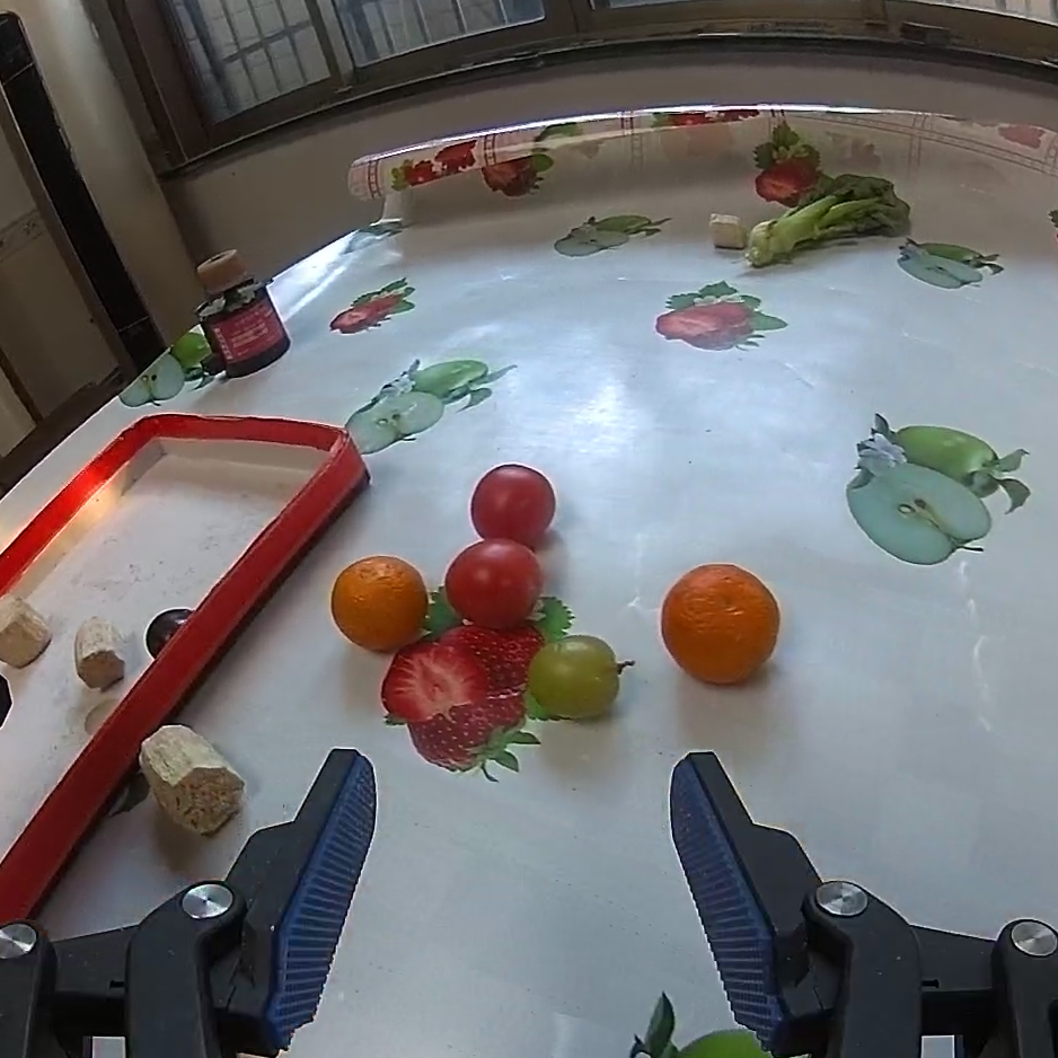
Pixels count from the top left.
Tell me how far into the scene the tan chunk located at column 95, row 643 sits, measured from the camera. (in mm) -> approximately 262 mm
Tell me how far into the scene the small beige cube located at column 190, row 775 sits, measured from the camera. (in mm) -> approximately 202 mm
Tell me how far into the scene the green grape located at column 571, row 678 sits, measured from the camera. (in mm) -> approximately 203 mm
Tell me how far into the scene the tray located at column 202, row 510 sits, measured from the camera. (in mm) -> approximately 352 mm
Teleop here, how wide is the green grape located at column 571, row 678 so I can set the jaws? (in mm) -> approximately 27 mm
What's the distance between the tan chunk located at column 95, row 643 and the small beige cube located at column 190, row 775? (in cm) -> approximately 10.5 cm
